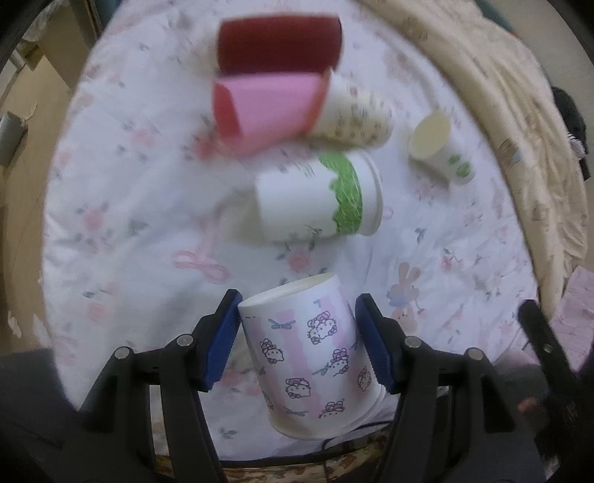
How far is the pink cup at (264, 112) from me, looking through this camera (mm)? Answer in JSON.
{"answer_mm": 146}
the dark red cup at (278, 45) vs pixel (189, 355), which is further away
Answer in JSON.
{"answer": "dark red cup at (278, 45)"}
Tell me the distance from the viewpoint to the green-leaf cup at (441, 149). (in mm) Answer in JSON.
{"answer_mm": 198}
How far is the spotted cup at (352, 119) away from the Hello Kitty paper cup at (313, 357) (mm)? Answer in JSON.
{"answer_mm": 176}
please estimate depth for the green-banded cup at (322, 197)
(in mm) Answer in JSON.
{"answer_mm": 145}
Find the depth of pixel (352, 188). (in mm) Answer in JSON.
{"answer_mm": 146}
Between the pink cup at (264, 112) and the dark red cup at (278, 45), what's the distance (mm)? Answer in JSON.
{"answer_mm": 86}
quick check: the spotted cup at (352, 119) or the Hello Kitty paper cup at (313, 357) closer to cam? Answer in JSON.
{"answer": "Hello Kitty paper cup"}
